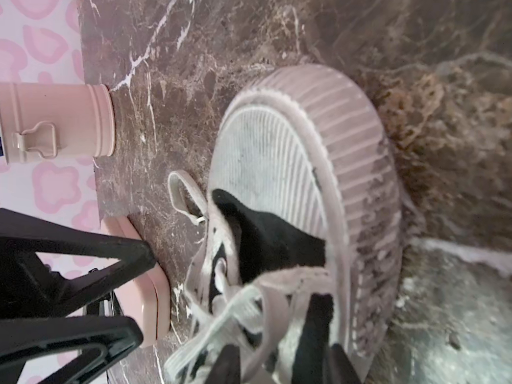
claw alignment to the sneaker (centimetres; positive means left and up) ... (-0.4, 1.1)
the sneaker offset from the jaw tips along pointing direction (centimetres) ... 1.8
